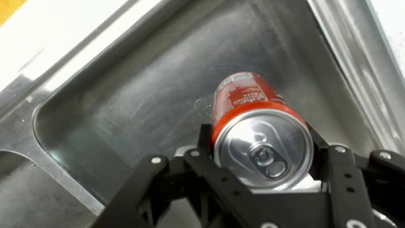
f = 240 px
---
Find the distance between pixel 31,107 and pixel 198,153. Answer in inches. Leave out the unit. 10.4
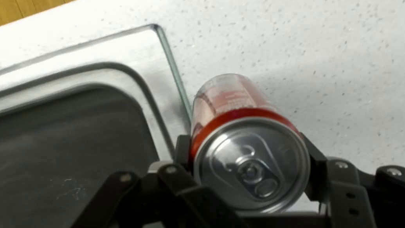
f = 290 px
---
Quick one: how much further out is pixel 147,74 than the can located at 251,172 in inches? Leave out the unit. 6.2
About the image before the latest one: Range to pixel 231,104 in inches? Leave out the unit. 5.7
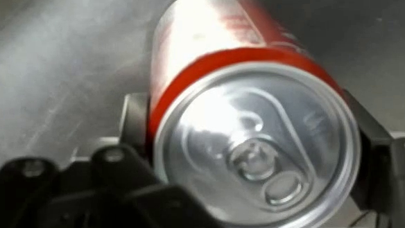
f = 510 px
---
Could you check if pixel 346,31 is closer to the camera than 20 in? Yes.
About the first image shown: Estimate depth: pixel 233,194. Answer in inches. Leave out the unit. 3.5
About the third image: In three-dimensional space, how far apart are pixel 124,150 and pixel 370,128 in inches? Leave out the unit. 2.7
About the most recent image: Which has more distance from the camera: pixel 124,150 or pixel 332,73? pixel 332,73
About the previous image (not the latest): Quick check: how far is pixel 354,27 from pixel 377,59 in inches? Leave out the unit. 1.6
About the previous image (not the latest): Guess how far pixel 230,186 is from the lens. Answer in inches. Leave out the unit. 5.3
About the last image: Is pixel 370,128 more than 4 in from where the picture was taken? Yes.
